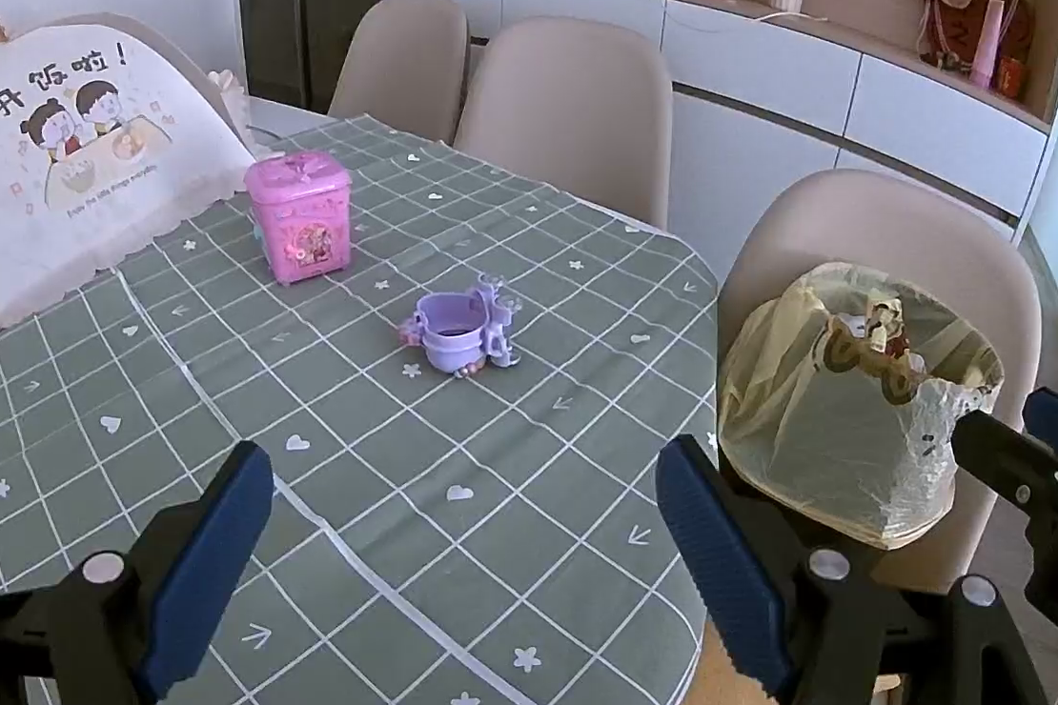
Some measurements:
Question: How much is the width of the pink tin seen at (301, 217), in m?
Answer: 0.077 m

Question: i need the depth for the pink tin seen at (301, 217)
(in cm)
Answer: 45.7 cm

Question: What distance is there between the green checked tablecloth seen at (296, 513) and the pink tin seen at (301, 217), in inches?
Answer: 9.5 in

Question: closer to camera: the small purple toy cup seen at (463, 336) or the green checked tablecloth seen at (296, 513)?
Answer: the green checked tablecloth

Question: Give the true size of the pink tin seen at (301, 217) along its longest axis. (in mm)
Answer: 110 mm

